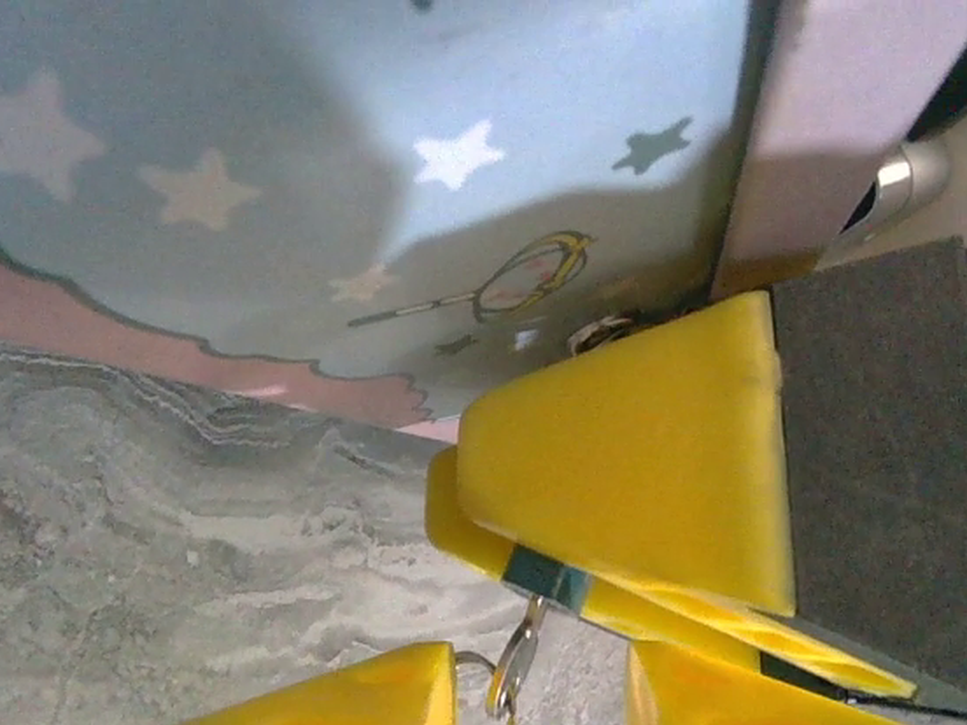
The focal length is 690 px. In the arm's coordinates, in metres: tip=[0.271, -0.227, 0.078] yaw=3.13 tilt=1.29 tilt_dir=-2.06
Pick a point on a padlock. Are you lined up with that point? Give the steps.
Padlock: pixel (542, 578)
Going straight down, the gripper lands at: (540, 679)
Offset right in the picture ≈ -0.011 m
Offset up in the picture ≈ 0.010 m
Picture right, in the arm's axes = (cos(yaw), sin(yaw)) = (cos(3.13), sin(3.13)) = (-1.000, 0.012)
Picture up, in the arm's axes = (-sin(yaw), cos(yaw)) = (-0.012, -1.000)
Move = offset right × picture right + offset up × picture up = -0.011 × (-1.000, 0.012) + 0.010 × (-0.012, -1.000) = (0.011, -0.010) m
Target = tip + move = (0.271, -0.227) + (0.011, -0.010) = (0.282, -0.237) m
Distance to move = √(0.011² + (-0.010)²) = 0.015 m
Lined up (within 0.02 m)? 0.015 < 0.02, so yes
